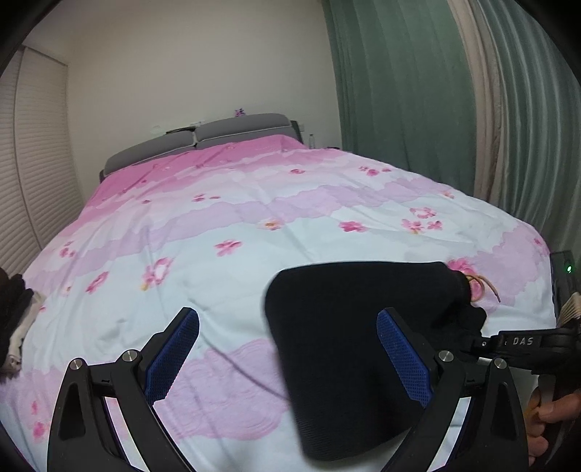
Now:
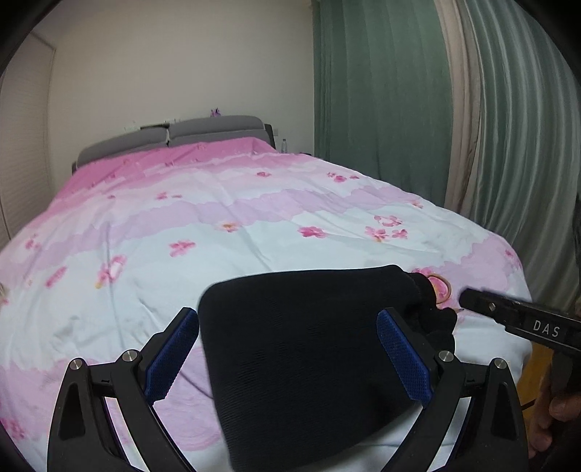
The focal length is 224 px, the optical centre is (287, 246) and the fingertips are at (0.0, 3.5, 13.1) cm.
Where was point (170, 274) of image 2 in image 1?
[219, 273]
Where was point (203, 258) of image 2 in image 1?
[251, 256]
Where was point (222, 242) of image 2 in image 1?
[268, 240]
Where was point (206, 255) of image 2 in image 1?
[254, 253]
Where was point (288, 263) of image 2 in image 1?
[333, 257]
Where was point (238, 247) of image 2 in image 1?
[284, 244]
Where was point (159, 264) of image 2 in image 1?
[207, 264]
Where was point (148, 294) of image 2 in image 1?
[198, 293]
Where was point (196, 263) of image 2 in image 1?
[245, 261]
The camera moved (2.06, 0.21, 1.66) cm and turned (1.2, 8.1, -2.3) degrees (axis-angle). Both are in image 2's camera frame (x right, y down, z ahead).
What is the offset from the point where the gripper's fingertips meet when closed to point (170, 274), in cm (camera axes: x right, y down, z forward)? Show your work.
In image 1: (219, 273)
Lens distortion: too large to triangulate
Estimated depth ≈ 29.7 cm
Right of the camera ≈ -17.3 cm
Down from the camera ≈ 4.1 cm
From the fingertips = (right, down, depth) - fingertips = (-17.3, 4.1, 29.7) - (0.0, 3.5, 13.1) = (-17.3, 0.6, 16.6) cm
Is that point where the fingertips would close? no
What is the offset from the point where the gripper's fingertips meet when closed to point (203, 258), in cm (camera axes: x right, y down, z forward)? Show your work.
In image 1: (251, 256)
Lens distortion: too large to triangulate
Estimated depth ≈ 32.6 cm
Right of the camera ≈ -12.9 cm
Down from the camera ≈ 1.9 cm
From the fingertips = (right, down, depth) - fingertips = (-12.9, 1.9, 32.6) - (0.0, 3.5, 13.1) = (-12.9, -1.6, 19.5) cm
Is that point where the fingertips would close? no
